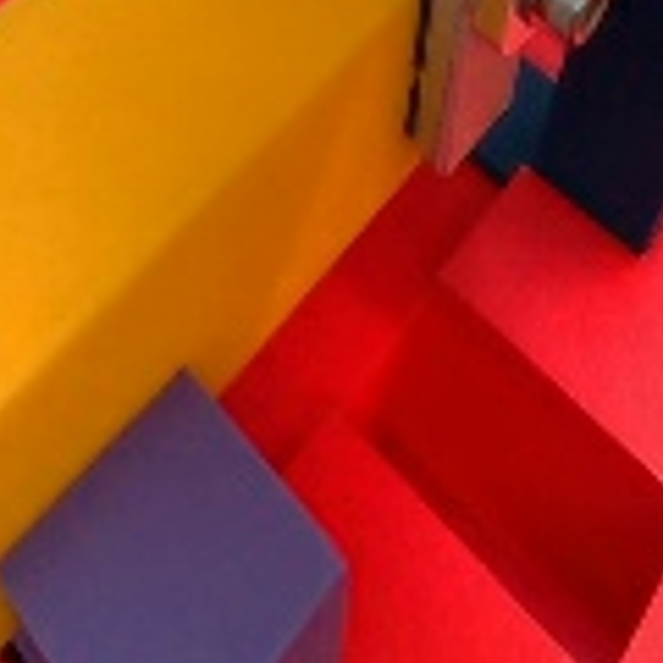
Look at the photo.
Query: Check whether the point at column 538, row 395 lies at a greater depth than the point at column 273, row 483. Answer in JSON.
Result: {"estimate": true}
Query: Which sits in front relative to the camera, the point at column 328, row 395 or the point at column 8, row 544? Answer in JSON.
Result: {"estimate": "point at column 8, row 544"}
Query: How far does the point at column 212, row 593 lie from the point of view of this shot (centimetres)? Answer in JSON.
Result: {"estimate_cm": 10.2}
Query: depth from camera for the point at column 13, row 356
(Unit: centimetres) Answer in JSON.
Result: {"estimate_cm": 8.9}
